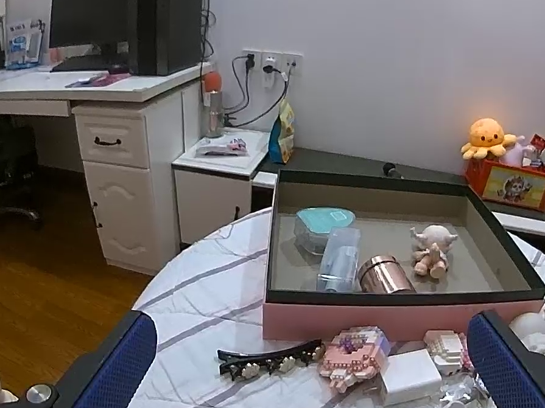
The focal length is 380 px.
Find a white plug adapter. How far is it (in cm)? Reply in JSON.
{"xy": [271, 64], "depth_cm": 142.0}
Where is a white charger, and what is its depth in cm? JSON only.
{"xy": [408, 376], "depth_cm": 27.4}
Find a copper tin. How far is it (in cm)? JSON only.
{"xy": [383, 274], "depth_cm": 34.4}
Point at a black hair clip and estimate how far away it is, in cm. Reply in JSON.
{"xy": [268, 359], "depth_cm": 28.9}
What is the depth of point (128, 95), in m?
1.004
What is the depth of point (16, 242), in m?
1.378
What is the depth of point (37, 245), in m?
1.394
